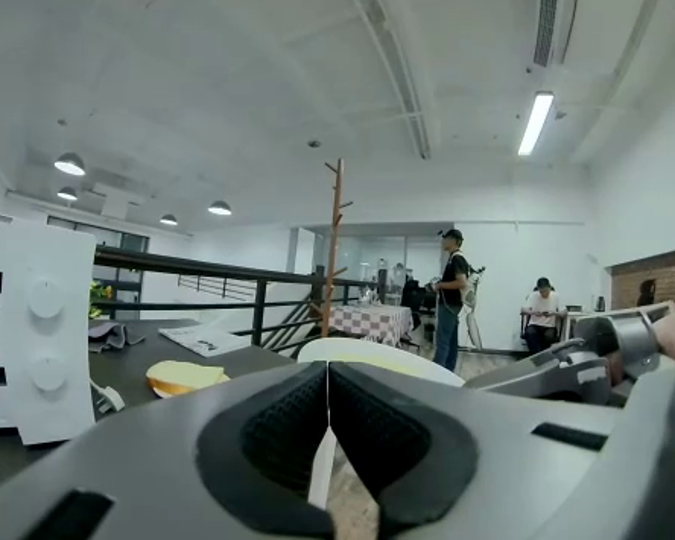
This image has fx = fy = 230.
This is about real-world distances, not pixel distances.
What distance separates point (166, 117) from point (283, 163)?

237.9 centimeters

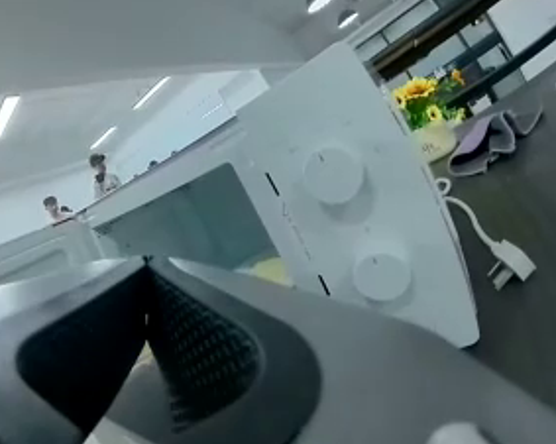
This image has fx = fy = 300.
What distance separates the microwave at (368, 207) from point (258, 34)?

514.3 centimeters

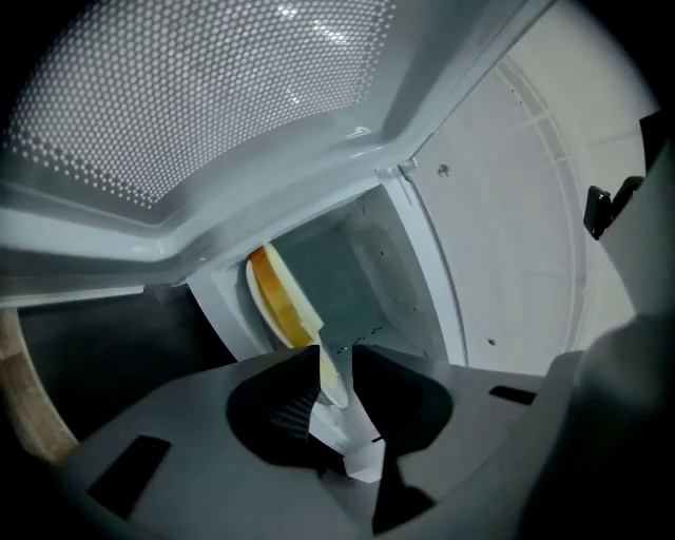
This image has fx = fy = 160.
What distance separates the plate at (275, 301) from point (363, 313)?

30.3 centimeters

